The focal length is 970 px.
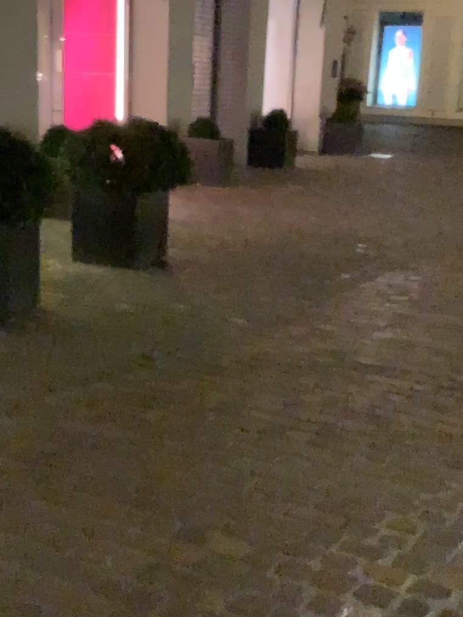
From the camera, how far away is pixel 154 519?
296cm

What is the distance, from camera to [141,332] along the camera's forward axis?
496 cm

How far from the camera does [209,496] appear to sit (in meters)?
3.13

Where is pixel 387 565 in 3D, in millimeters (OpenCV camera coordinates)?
(440, 723, 2736)

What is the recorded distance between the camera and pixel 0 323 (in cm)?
493

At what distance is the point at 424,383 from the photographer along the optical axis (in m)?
4.30

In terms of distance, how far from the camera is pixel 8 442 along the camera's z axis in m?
3.53

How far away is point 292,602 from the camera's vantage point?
252 centimetres

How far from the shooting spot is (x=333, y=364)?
14.8 feet

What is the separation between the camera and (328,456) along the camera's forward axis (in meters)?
3.49
